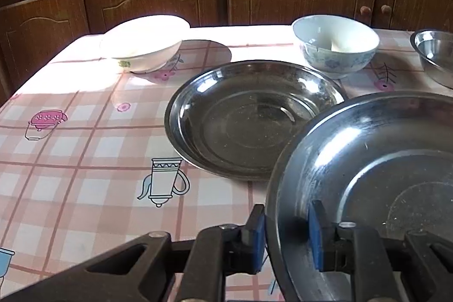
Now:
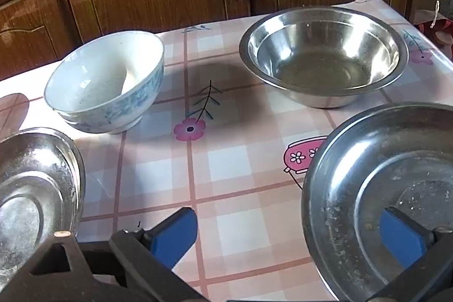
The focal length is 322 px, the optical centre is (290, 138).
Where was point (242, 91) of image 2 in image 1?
[406, 72]
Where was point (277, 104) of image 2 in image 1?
[429, 83]
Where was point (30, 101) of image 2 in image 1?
[228, 46]
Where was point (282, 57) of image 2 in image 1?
[427, 58]
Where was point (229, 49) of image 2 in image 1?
[388, 47]
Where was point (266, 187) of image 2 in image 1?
hidden
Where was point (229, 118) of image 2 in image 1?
[405, 84]
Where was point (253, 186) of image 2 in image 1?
hidden
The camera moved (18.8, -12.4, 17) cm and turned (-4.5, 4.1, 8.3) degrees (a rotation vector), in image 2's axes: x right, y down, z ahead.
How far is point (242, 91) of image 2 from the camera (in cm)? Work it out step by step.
Same point in image 1: (406, 72)
Lens distortion: too large to triangulate
Depth ≈ 33.4 cm
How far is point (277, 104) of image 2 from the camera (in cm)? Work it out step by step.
Same point in image 1: (429, 83)
Lens distortion: too large to triangulate
Depth ≈ 31.9 cm
